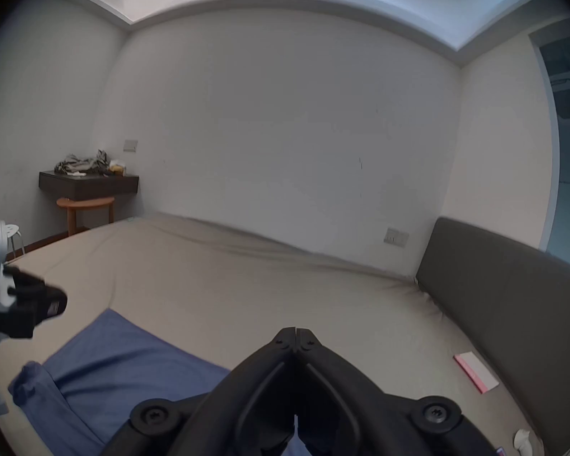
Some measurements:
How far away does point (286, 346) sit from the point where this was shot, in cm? It's about 8.7 centimetres away.
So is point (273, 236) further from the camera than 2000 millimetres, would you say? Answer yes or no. No
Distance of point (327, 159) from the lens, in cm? Maybe 122.2 centimetres.
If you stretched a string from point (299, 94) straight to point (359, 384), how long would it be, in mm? It comes to 1443 millimetres.
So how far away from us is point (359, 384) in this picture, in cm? Its depth is about 5.5 centimetres.
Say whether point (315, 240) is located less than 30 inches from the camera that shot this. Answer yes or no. No
